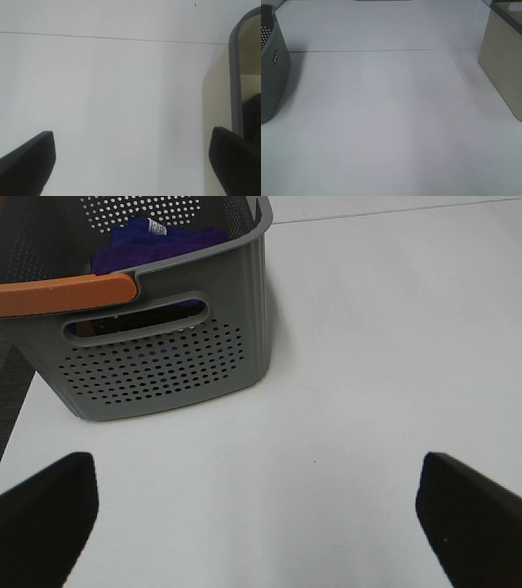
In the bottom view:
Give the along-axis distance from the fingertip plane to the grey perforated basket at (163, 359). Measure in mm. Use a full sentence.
The gripper's remaining advance to be level with the grey perforated basket at (163, 359) is 254 millimetres.
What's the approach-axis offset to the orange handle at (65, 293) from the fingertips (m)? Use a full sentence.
The along-axis distance from the fingertips to the orange handle at (65, 293) works out to 0.191 metres.
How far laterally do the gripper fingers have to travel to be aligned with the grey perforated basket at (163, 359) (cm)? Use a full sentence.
Compared with the fingertips, the grey perforated basket at (163, 359) sits off to the side by 8.6 centimetres to the left.
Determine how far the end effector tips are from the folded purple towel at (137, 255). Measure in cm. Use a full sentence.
The folded purple towel at (137, 255) sits 44.8 centimetres from the gripper's fingertips.
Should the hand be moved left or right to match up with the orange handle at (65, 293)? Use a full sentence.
To reach the orange handle at (65, 293), the hand has to go left.
